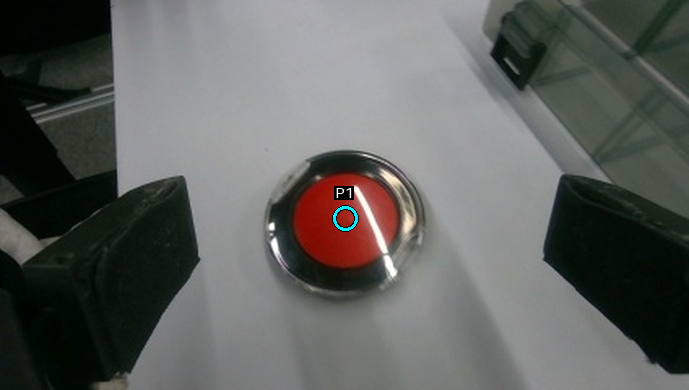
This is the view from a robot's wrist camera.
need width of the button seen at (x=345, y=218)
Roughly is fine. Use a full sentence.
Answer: The width across the button seen at (x=345, y=218) works out to 6 centimeters.
